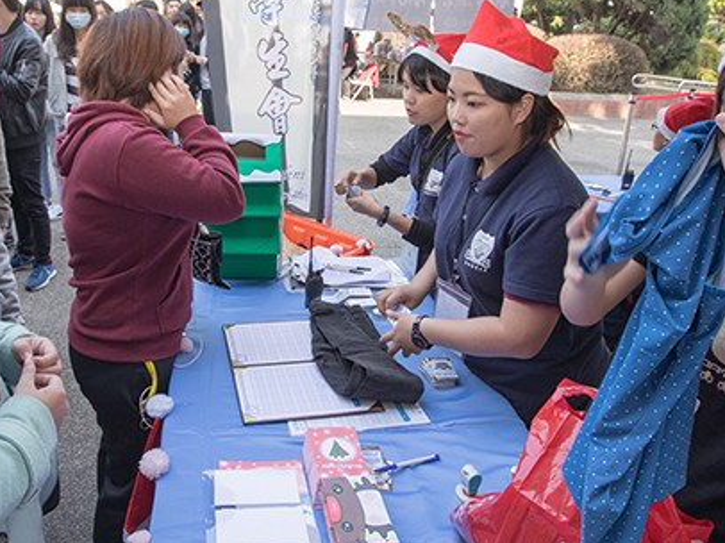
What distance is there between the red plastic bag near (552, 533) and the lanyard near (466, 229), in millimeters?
Best guess: 747 mm.
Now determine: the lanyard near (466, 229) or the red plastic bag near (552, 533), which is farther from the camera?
Looks like the lanyard.
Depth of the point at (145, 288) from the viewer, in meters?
It's about 1.690 m away.
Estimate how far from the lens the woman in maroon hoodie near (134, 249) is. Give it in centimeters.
Somewhere near 165.1 cm.
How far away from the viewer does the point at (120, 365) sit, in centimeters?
The depth is 173.1 cm.
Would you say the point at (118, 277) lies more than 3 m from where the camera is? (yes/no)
No.
